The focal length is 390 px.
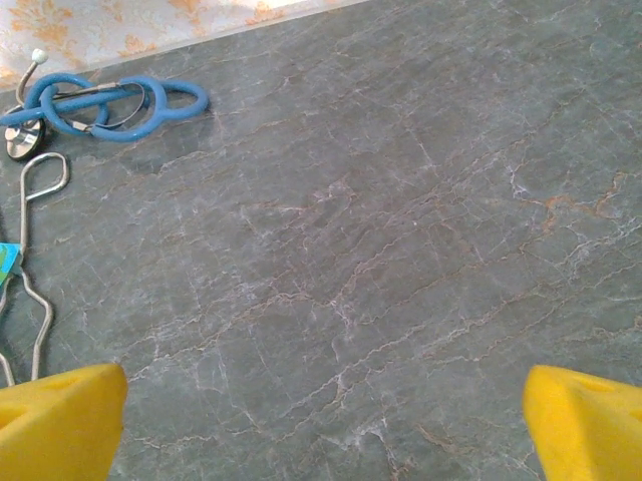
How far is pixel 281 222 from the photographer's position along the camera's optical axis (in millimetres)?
274

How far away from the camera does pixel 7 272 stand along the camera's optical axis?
0.274 meters

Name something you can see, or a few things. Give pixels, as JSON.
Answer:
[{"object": "blue cord", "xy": [109, 101]}]

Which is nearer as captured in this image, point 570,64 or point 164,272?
point 164,272

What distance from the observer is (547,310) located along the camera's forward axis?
22.0 cm

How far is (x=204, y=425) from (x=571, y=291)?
22.2 cm

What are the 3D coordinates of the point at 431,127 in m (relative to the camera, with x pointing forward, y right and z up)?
(0.294, 0.080, 0.082)

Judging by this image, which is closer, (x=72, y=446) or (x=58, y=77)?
(x=72, y=446)

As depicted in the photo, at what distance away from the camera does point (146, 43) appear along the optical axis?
0.407 metres

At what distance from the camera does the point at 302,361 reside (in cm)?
22.7

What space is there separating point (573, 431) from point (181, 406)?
0.207 metres

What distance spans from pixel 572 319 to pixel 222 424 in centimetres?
20.3

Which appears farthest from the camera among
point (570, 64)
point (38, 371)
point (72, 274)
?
point (570, 64)

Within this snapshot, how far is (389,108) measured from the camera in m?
0.310

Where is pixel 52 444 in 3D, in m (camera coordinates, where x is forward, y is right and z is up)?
(0.070, -0.049, -0.038)

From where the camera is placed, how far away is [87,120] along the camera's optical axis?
0.356 metres

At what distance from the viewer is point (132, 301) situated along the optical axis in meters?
0.262

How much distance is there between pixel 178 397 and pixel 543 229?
0.243 meters
